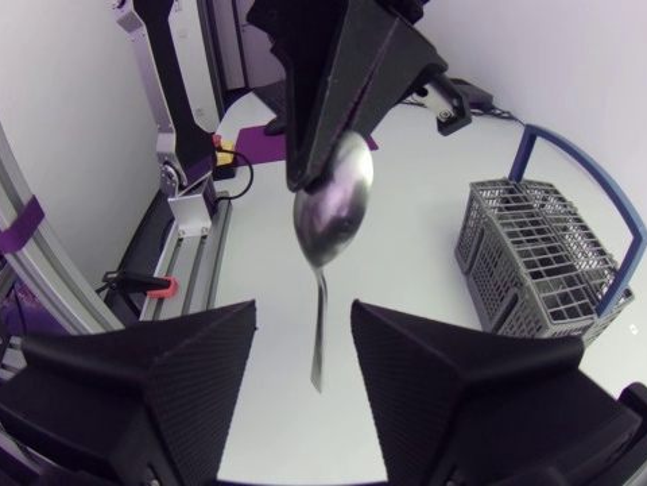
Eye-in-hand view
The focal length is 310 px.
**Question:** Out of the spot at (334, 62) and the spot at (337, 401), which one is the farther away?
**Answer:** the spot at (337, 401)

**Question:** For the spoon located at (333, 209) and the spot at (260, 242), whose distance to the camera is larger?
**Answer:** the spot at (260, 242)

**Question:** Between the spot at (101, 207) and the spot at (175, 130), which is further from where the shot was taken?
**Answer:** the spot at (101, 207)

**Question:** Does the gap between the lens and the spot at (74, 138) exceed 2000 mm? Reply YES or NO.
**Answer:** NO

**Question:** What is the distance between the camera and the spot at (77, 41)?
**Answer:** 988 mm

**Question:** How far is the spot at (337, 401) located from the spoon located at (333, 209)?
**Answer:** 260 mm

